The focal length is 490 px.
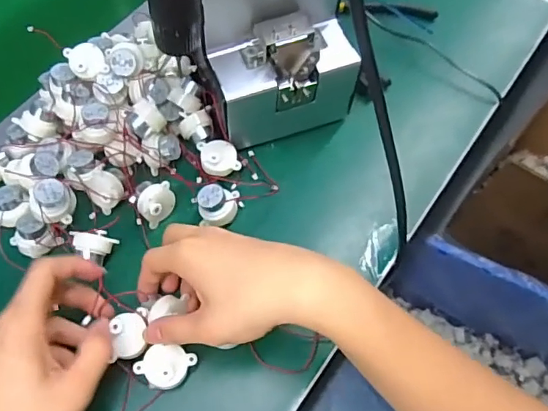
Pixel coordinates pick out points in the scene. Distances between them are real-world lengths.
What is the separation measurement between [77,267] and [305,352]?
0.184m

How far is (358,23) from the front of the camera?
0.245 meters

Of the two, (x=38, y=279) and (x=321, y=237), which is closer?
(x=38, y=279)

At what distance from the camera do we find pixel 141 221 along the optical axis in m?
0.422

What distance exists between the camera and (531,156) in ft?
4.270

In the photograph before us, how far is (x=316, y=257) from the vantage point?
1.039 feet

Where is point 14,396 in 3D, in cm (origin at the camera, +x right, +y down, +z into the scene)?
(-15.4, 11.4, 27.4)

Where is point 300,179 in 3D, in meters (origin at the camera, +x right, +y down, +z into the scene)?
(0.023, -0.024, 0.464)

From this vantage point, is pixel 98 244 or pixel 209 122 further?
pixel 209 122

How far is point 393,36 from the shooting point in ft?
1.814

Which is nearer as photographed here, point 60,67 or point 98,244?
point 98,244

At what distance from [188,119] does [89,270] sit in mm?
177

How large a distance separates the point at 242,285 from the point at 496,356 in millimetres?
924

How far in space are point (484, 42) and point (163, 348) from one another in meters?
0.734

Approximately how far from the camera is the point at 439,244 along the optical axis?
3.054 feet

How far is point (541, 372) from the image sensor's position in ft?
3.373

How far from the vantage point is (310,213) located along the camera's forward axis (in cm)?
46.4

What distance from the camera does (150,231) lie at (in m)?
0.422

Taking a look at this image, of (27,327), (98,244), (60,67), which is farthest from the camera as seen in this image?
(60,67)

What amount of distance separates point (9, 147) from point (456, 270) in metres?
0.791

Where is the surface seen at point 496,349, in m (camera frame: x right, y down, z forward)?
(0.444, 0.292, 1.059)

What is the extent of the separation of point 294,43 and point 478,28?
543 mm

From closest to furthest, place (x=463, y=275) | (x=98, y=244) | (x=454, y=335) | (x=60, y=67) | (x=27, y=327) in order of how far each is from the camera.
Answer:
(x=27, y=327) → (x=98, y=244) → (x=60, y=67) → (x=463, y=275) → (x=454, y=335)
